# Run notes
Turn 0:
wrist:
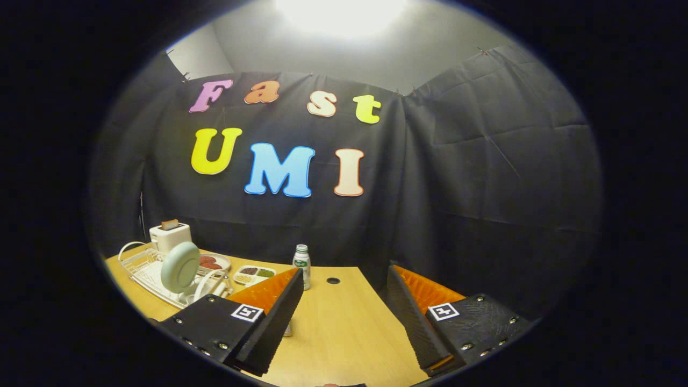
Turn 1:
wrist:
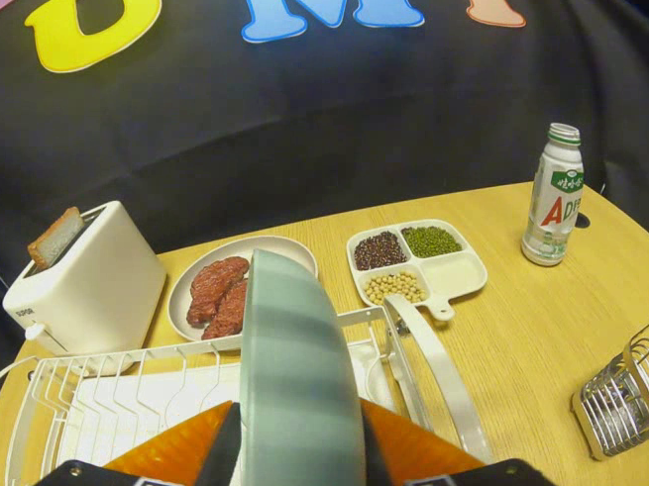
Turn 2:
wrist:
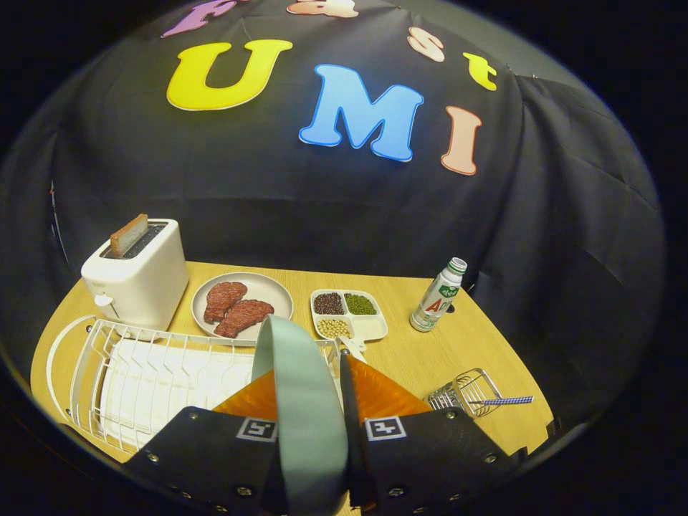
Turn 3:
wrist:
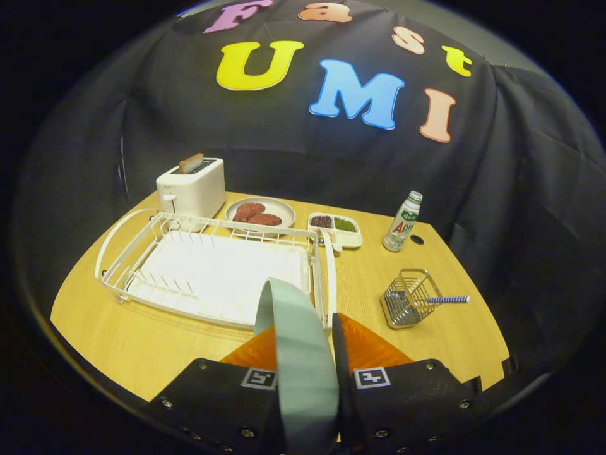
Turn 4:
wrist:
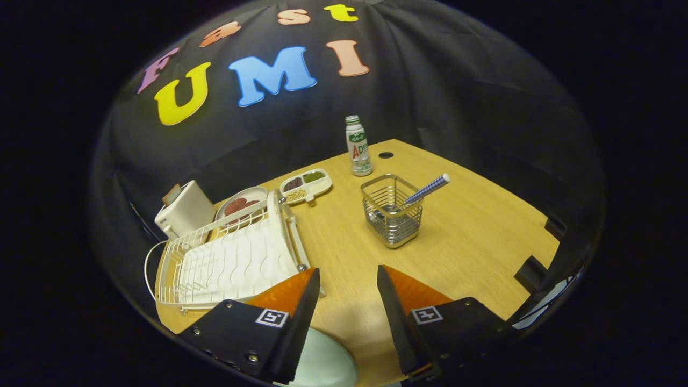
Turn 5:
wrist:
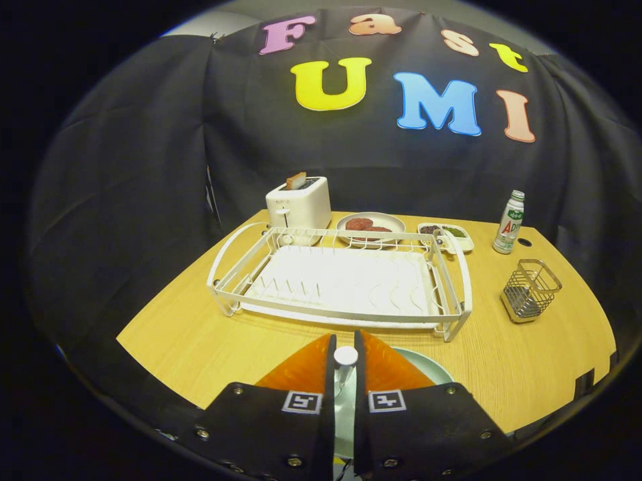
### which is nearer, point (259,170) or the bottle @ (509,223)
The bottle @ (509,223).

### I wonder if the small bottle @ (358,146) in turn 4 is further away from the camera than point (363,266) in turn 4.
Yes.

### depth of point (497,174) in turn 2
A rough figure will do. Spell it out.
Thirty inches.

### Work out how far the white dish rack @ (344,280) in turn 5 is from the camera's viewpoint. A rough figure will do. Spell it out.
Sixteen inches.

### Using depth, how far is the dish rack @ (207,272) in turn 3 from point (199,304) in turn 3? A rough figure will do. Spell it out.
Three inches.

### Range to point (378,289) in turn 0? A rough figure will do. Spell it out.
Thirty-eight inches.

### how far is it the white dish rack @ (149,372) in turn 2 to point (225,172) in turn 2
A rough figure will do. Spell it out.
Twenty-one inches.

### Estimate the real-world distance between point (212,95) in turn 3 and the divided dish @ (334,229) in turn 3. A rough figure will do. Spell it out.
Twenty-nine inches.

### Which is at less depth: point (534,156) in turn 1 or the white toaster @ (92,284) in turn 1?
The white toaster @ (92,284) in turn 1.

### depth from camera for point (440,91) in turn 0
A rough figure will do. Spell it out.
Twenty-nine inches.

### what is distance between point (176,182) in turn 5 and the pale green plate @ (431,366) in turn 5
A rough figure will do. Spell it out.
Forty inches.

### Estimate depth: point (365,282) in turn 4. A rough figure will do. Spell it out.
Nine inches.

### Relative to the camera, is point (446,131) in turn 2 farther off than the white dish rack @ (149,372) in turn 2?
Yes.

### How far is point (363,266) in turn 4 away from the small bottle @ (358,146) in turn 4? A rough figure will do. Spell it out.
Thirteen inches.

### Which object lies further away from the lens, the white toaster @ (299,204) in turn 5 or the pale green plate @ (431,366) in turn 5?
The white toaster.

